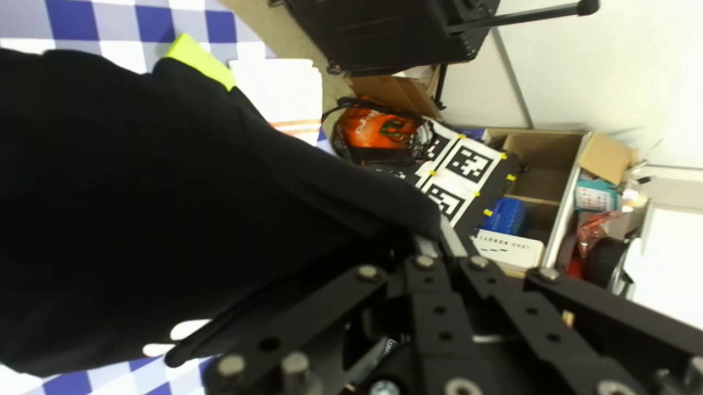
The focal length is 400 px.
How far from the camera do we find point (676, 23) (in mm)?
1164

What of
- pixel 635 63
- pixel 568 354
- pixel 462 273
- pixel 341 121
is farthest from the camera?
pixel 341 121

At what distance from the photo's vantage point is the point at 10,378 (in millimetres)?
446

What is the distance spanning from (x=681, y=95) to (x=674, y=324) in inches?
64.69

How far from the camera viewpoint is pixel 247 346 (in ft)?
0.295

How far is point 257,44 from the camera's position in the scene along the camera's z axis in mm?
576

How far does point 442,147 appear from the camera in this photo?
196.1 centimetres

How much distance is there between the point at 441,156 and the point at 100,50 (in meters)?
1.650

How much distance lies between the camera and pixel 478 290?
0.374 feet

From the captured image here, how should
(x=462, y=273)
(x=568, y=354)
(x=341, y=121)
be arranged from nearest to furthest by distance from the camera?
1. (x=568, y=354)
2. (x=462, y=273)
3. (x=341, y=121)

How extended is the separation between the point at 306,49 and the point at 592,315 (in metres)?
1.599

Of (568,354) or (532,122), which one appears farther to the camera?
(532,122)

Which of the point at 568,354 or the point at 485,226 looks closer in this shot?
the point at 568,354

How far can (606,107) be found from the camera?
5.021 feet

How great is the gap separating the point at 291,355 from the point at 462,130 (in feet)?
6.860

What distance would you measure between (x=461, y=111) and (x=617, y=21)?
2.651 ft

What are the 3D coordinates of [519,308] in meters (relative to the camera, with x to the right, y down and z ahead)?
(0.040, 0.027, 0.098)

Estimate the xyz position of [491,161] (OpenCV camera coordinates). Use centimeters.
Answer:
(63.6, -17.8, 186.7)

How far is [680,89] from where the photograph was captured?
1323 millimetres

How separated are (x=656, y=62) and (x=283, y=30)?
1.250 metres

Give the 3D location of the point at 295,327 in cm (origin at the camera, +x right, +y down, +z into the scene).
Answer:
(-1.4, 3.1, 9.6)

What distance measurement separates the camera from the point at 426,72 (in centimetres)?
173.8
